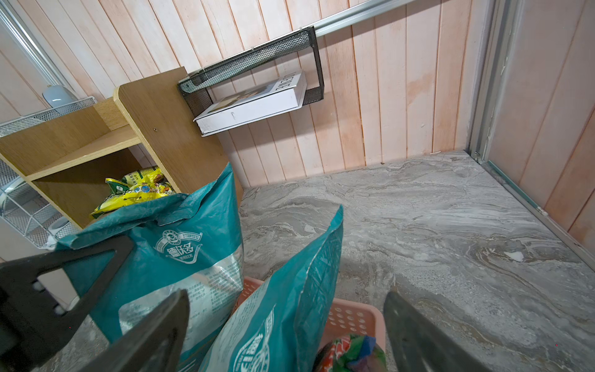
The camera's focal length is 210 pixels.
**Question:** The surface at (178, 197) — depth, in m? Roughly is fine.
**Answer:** 0.23 metres

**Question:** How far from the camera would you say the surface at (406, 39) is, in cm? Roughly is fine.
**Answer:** 49 centimetres

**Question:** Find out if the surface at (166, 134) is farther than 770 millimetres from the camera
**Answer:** no

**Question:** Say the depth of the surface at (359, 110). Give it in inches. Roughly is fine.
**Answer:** 23 inches

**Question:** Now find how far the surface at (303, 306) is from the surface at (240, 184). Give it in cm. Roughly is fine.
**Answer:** 61 centimetres

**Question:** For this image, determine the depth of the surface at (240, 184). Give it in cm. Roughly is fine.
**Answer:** 71 centimetres

